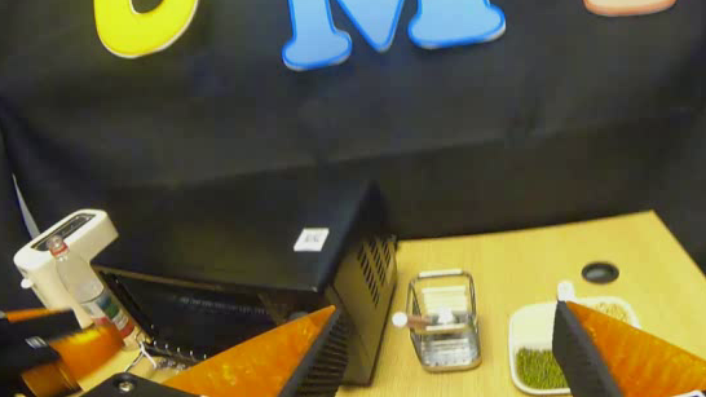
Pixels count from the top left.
Q1. Compute the depth of point (532, 3) in camera coordinates. Reply in plain English.
A1. The image puts point (532, 3) at a depth of 49.0 cm.

Q2. Compute the depth of point (245, 144) in camera coordinates. Reply in plain English.
A2. The image puts point (245, 144) at a depth of 69.9 cm.

Q3. Compute the depth of point (241, 56) in camera coordinates. Reply in plain English.
A3. The image puts point (241, 56) at a depth of 62.8 cm.

Q4. Compute the depth of point (158, 89) in camera coordinates. Reply in plain English.
A4. The image puts point (158, 89) at a depth of 68.1 cm.

Q5. Compute the depth of point (179, 45) in camera coordinates. Reply in plain English.
A5. The image puts point (179, 45) at a depth of 63.5 cm.

Q6. Compute the depth of point (164, 150) in camera coordinates. Reply in plain English.
A6. The image puts point (164, 150) at a depth of 73.8 cm.

Q7. Find the depth of point (658, 211). Reply in plain English.
A7. Point (658, 211) lies at roughly 58.2 cm from the camera.

Q8. Please give distance of point (179, 45) from point (241, 56). Reply in plain English.
A8. Measured point to point, point (179, 45) and point (241, 56) are 13.0 cm apart.

